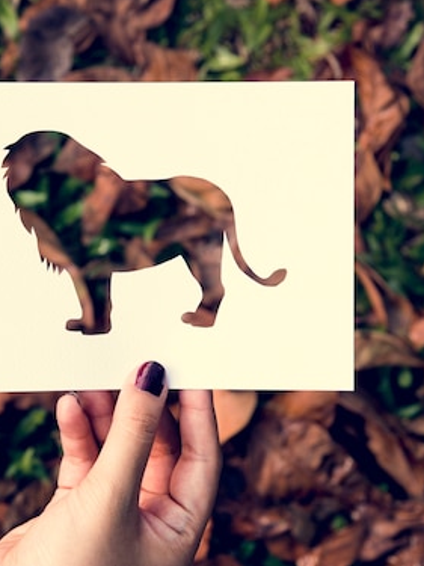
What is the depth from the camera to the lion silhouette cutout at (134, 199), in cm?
86.8
